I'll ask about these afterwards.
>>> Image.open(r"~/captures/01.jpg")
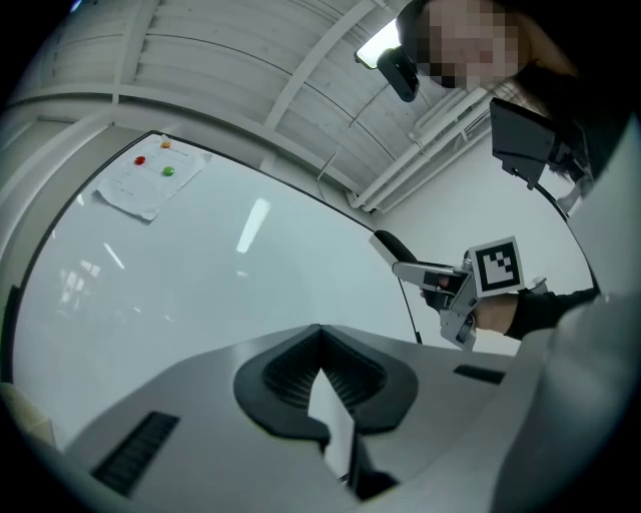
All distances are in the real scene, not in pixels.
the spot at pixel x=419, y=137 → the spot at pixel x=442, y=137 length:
34.7 cm.
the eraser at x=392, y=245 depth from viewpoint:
26.2 cm.
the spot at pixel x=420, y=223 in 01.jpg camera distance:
151.7 cm.
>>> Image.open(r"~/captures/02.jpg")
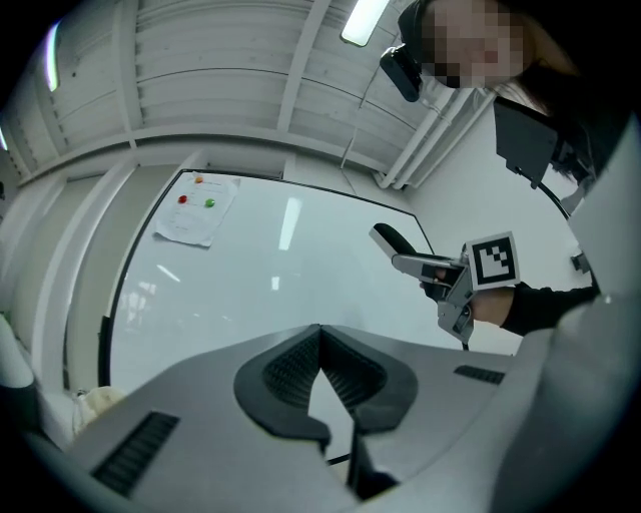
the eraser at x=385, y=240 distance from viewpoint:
27.4 cm.
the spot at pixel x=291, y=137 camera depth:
119.4 cm.
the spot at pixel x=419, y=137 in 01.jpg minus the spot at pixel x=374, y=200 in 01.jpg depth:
-61.8 cm.
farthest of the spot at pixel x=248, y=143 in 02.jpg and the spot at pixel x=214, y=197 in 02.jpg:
The spot at pixel x=248, y=143 in 02.jpg.
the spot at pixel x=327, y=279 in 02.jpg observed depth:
41.7 cm.
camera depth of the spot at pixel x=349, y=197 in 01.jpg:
179.3 cm.
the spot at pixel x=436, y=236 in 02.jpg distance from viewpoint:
140.3 cm.
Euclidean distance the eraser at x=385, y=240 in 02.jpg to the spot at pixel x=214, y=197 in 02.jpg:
53.0 cm.
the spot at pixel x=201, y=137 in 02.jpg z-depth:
105.7 cm.
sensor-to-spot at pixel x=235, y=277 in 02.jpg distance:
33.8 cm.
